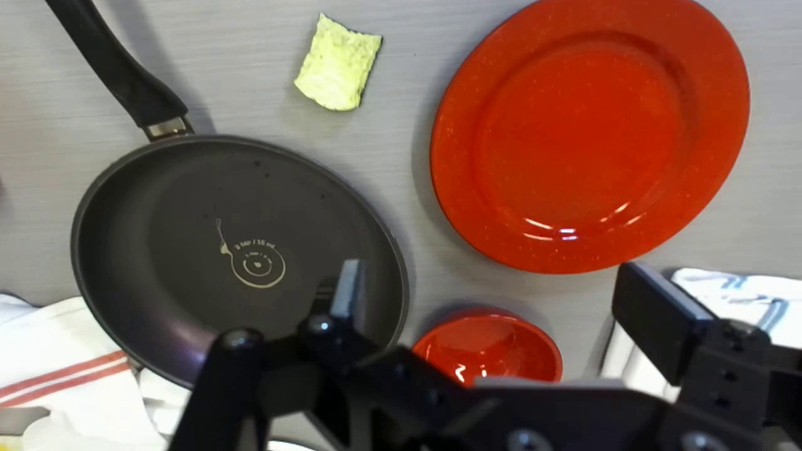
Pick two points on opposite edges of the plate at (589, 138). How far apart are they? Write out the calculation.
True size ≈ 26.0 cm
Edge pixels: (431, 137), (744, 137)
Size in the image = 744 − 431 = 313 px
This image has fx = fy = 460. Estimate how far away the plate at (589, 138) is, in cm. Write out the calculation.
Depth = focal length × true size / size in the image = 460 × 26.0 / 313 = 38.2 cm
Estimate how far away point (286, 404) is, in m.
0.112
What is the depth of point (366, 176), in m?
0.436
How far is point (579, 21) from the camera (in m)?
0.347
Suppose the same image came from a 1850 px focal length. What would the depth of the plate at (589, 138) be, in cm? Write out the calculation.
Depth = focal length × true size / size in the image = 1850 × 26.0 / 313 = 153.7 cm
